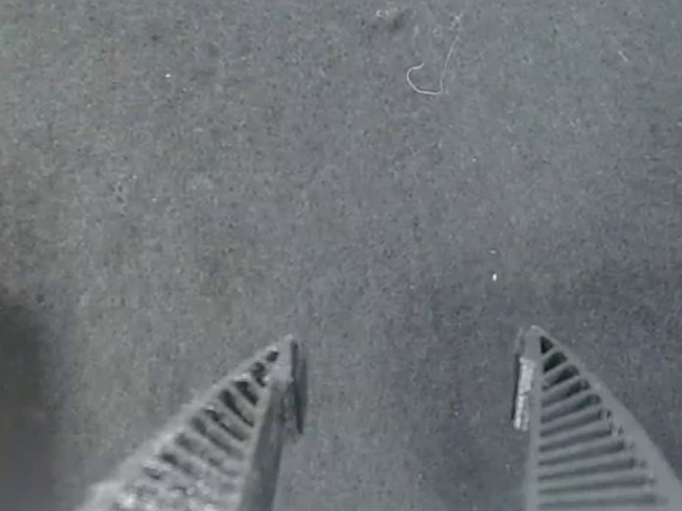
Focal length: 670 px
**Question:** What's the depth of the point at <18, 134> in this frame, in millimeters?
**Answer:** approximately 191 mm

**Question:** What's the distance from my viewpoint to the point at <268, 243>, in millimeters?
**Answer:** approximately 176 mm

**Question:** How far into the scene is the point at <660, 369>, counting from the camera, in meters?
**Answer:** approximately 0.158 m

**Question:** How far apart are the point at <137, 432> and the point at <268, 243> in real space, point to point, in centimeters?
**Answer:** approximately 5.7 cm

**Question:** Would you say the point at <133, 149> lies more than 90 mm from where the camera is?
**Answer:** yes

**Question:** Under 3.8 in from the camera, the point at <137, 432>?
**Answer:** no

